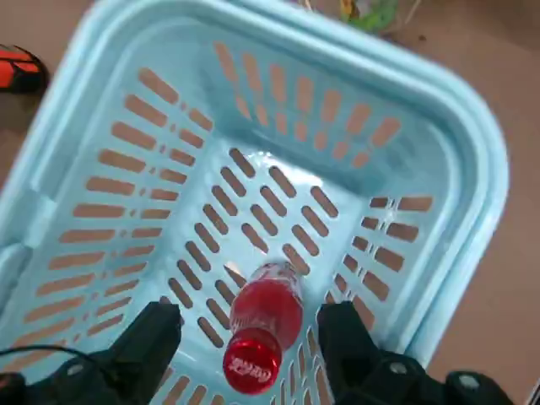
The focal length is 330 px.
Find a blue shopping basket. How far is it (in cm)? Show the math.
Pixel: (422, 143)
Edge pixels: (30, 132), (462, 295)
Span in pixels = sqrt((462 - 30)^2 + (295 - 132)^2) = 462 px
Actual span ≈ 23.3 cm
Depth = focal length * actual span / span in pixels = 330 * 23.3 / 462 = 16.6 cm
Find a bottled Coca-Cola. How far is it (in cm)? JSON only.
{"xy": [264, 314], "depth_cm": 19.3}
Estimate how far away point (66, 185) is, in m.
0.187
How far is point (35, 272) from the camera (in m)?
0.197
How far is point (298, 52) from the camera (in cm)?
16.8
